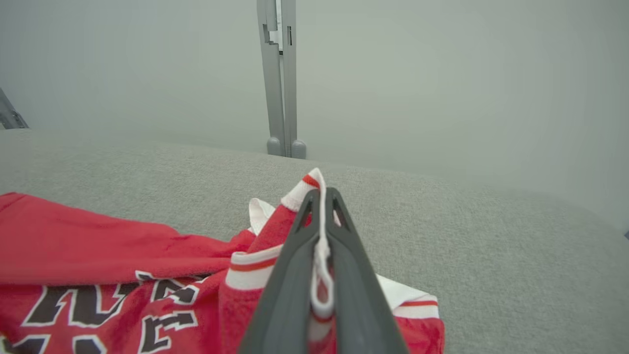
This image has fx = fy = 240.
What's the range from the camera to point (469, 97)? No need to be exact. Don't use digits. fifty centimetres
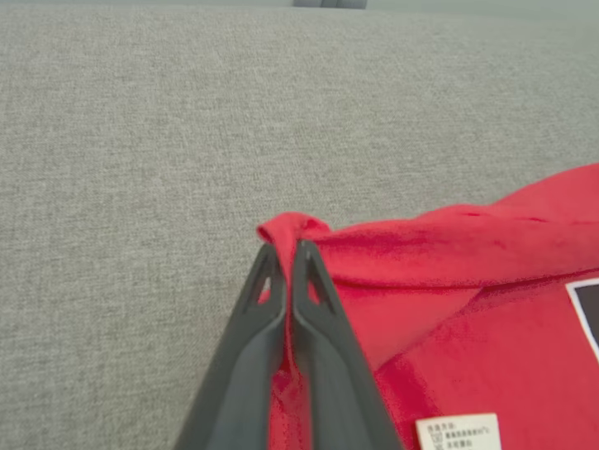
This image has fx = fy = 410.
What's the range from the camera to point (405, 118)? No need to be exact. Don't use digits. twenty-two centimetres
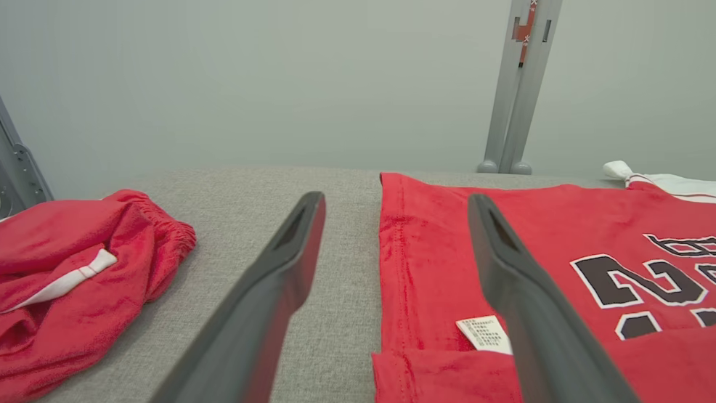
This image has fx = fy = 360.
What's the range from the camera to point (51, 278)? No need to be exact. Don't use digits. twenty centimetres
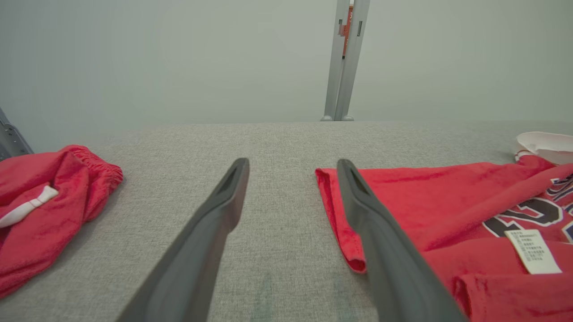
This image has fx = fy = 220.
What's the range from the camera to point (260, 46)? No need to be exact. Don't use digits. fifty-six centimetres
